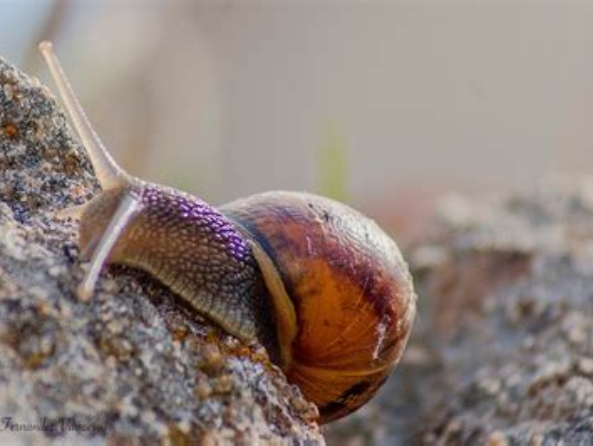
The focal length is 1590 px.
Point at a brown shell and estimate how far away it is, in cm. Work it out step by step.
Pixel: (334, 294)
Edges: (295, 193), (371, 396)
Apparent size = sqrt((371 - 295)**2 + (396 - 193)**2) = 217 px
Physical size ~ 2.7 cm
Depth = focal length * physical size / apparent size = 1590 * 2.7 / 217 = 19.8 cm
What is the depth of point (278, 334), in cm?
19.5
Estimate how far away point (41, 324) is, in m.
0.16
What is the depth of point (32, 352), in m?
0.16
